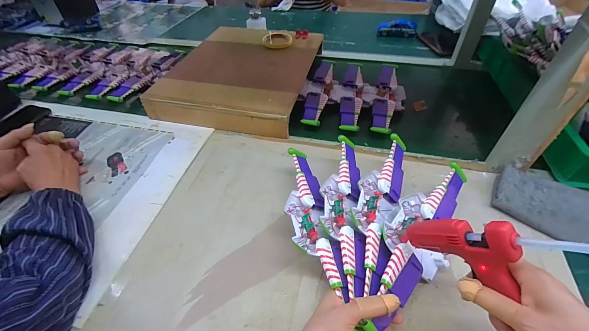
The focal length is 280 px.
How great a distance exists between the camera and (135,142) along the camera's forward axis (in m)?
0.630

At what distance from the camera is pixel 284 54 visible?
77.4 cm

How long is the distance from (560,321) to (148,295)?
46.2 cm

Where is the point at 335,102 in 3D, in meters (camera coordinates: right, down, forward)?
(0.104, -0.158, 0.695)

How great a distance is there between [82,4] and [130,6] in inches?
8.08

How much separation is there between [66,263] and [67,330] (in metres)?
0.084

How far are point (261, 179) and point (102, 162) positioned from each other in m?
0.348

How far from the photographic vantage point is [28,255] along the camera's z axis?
1.171ft

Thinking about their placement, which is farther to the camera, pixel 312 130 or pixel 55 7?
pixel 55 7

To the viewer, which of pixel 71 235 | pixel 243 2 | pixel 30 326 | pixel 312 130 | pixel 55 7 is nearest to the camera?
pixel 30 326

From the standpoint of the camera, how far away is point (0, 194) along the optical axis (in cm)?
51.5

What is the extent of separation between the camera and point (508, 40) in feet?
2.207

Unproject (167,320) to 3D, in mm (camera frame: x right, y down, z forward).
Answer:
(-169, 207, 369)

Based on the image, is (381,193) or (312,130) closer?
(381,193)

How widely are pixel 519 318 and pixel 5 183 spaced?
0.792 meters

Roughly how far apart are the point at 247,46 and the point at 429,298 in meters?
0.775

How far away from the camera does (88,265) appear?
0.400m

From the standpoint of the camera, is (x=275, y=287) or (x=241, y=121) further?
(x=241, y=121)

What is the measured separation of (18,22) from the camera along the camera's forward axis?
1.209 m

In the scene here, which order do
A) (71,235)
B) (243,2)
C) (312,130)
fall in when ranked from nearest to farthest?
(71,235) → (312,130) → (243,2)

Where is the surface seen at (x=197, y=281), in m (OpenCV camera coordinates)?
(-0.142, 0.170, 0.406)

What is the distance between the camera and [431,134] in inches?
37.47

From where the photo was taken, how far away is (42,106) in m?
0.727
